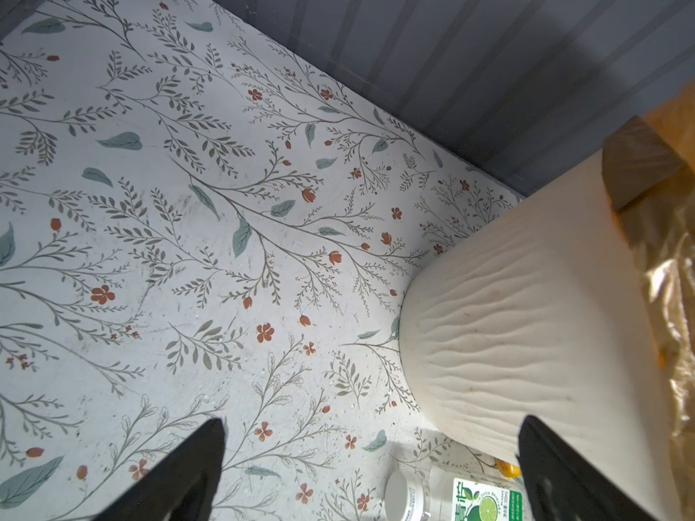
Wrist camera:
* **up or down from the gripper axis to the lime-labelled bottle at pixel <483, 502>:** down
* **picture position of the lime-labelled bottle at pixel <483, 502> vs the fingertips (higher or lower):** lower
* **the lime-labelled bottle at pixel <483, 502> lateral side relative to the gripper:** right
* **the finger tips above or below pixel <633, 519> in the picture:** above
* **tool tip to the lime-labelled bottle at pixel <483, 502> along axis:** 9.9 cm
